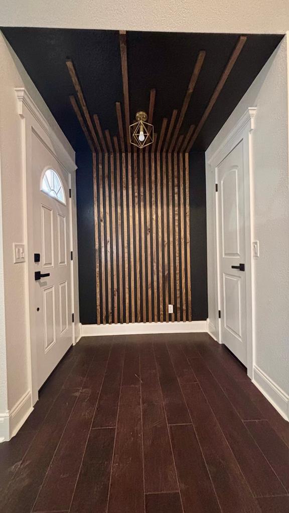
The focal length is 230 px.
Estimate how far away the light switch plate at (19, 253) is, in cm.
158.2
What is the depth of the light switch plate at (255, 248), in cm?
188.8
